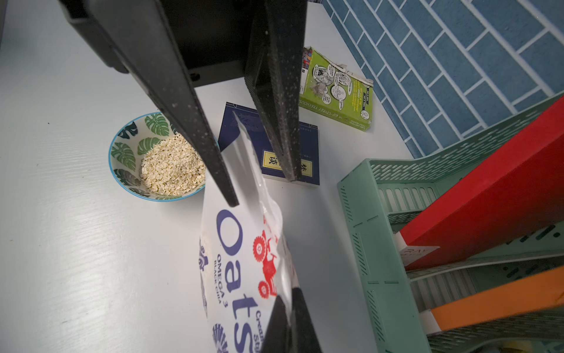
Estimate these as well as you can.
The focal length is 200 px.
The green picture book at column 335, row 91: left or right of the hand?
right

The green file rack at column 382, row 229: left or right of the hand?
right

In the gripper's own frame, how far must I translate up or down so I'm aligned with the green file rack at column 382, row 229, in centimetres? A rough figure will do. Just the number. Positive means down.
9

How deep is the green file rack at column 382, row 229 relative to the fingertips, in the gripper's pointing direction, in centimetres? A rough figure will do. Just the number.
16

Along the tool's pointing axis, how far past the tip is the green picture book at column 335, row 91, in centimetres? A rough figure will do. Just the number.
43

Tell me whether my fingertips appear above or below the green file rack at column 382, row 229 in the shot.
below

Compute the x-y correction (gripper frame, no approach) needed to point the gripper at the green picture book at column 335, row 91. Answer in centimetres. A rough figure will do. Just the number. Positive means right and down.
(11, -6)

